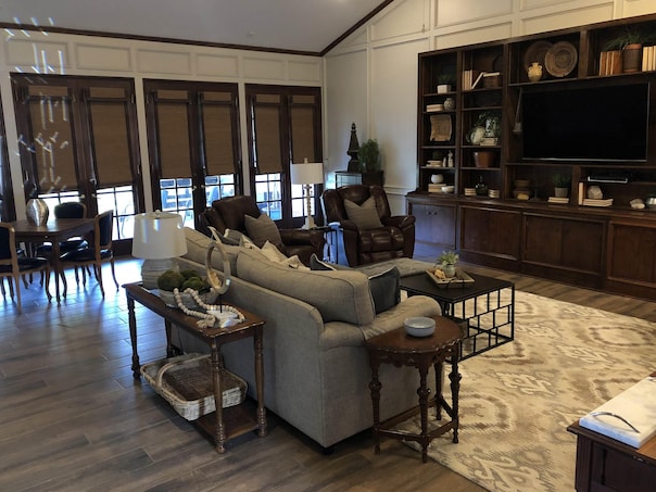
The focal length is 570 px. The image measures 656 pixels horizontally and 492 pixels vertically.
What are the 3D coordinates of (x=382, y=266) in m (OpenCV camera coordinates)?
(0.59, 0.22, 6.12)

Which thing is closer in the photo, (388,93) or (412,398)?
(412,398)

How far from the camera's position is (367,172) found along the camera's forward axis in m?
8.60

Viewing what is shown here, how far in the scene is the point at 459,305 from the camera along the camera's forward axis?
17.6 ft

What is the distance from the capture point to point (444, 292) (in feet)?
13.9

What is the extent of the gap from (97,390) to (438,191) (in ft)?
17.1

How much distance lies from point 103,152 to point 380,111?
4043 millimetres

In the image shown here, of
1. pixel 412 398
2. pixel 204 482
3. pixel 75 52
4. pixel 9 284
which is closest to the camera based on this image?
pixel 204 482

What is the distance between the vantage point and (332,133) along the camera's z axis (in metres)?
9.77

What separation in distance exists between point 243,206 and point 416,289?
101 inches

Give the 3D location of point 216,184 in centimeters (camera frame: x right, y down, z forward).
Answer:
(-172, -96, 881)

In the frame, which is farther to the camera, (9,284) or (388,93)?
(388,93)

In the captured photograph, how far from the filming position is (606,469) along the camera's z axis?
209 cm

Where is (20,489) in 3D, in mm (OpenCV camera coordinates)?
(-1477, 1166, 2740)

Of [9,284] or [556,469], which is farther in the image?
[9,284]

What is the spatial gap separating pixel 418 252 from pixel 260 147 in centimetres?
317

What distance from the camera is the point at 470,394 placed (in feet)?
11.8

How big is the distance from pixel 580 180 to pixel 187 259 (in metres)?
4.35

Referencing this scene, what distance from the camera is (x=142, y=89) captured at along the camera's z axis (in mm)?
7892

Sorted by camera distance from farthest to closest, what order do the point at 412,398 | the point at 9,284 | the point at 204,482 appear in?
1. the point at 9,284
2. the point at 412,398
3. the point at 204,482

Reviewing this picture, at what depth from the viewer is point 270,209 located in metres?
9.51

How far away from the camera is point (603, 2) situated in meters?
6.00

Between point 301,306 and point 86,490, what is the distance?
1.34 metres
